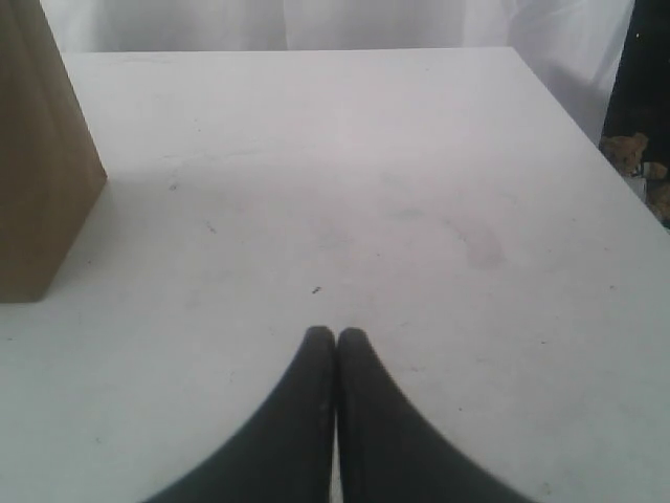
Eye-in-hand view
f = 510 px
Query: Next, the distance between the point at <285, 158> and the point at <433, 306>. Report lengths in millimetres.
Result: 213 mm
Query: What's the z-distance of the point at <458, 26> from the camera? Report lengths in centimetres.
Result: 73.3 cm
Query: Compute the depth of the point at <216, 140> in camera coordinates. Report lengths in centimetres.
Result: 50.2 cm
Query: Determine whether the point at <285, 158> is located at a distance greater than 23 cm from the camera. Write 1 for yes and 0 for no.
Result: 1
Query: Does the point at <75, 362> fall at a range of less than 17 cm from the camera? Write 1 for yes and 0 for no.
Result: 0
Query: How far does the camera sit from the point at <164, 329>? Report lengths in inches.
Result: 12.6 in
